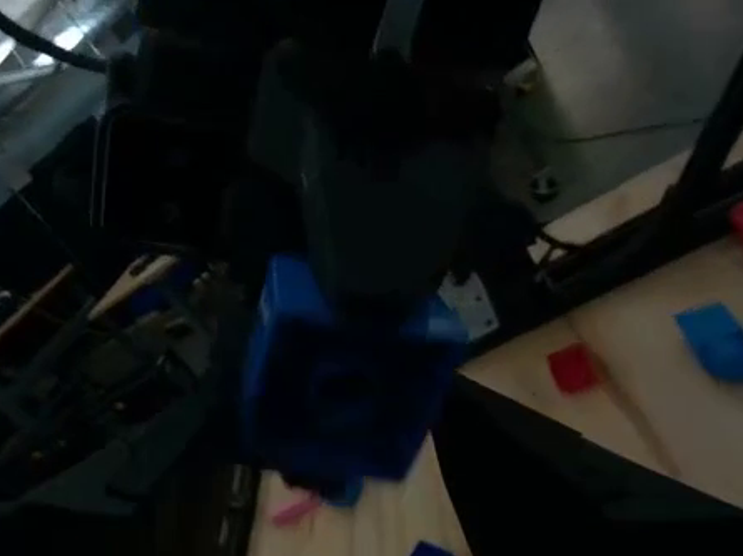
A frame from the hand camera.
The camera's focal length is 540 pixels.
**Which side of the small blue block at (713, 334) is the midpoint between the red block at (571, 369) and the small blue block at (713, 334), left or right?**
left

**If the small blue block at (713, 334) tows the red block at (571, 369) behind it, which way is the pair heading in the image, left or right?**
right

